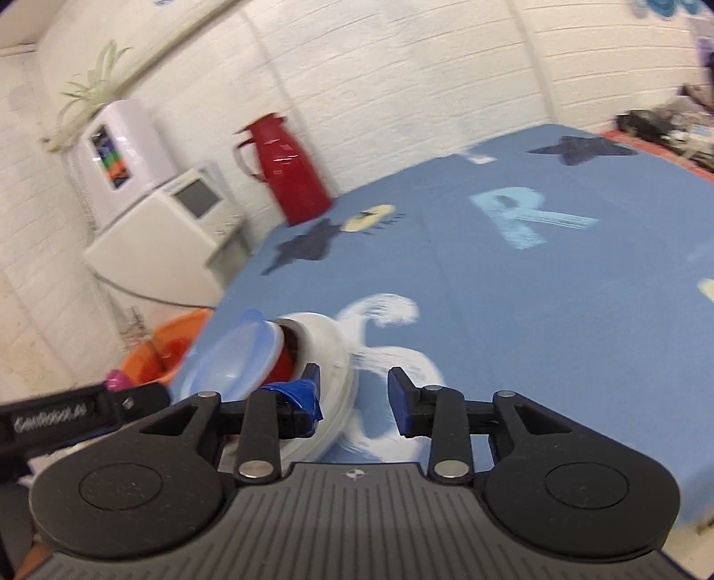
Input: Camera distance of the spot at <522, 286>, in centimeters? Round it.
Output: About 30 cm
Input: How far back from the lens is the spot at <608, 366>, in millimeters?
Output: About 185 mm
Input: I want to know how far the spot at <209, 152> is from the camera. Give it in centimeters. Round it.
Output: About 85 cm
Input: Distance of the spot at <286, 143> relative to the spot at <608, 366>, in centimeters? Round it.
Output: About 79 cm
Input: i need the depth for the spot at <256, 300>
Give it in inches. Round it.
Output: About 22 in
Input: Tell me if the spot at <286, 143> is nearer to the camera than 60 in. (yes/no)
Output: Yes
